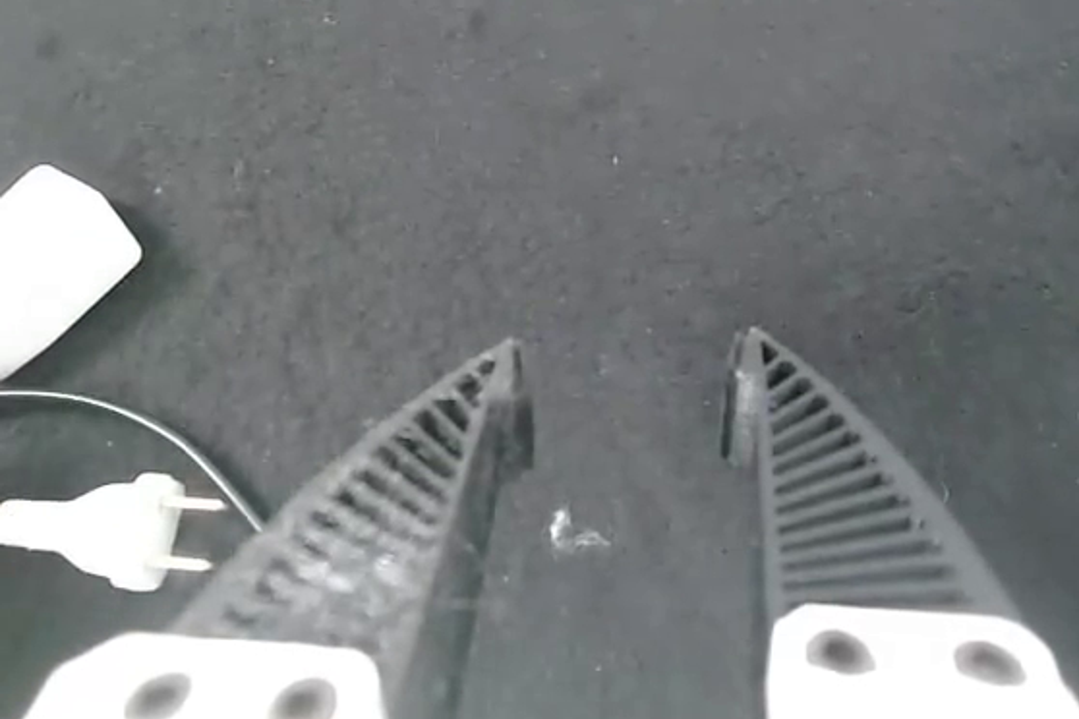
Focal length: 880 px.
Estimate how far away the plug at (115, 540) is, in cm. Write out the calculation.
Real span ≈ 2.3 cm
Edge pixels: (105, 485), (125, 589)
Span in pixels = √((125 − 105)² + (589 − 485)²) = 106 px
Distance = focal length × real span ÷ span in pixels = 880 × 2.3 ÷ 106 = 19.1 cm
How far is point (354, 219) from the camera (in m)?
0.223
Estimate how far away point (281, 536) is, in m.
0.093
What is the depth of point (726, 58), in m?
0.225
